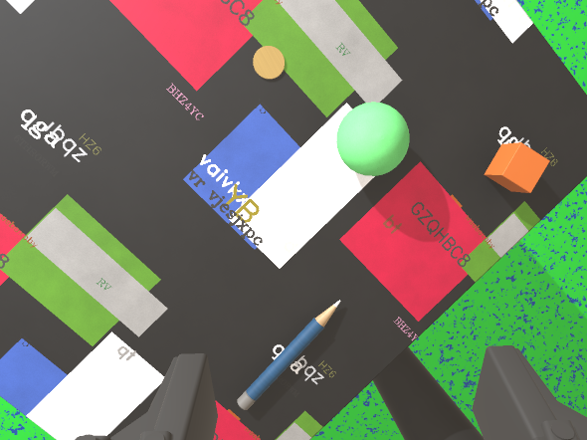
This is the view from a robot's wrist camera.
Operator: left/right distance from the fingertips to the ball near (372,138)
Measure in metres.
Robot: Right by 0.038m
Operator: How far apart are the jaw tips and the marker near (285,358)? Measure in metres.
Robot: ~0.270m
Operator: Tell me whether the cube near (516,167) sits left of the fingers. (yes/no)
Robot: No
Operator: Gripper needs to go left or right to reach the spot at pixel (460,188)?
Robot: Right
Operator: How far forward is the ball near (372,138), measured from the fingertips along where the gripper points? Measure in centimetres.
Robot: ~22.6cm
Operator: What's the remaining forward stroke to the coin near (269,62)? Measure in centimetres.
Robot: ~29.1cm
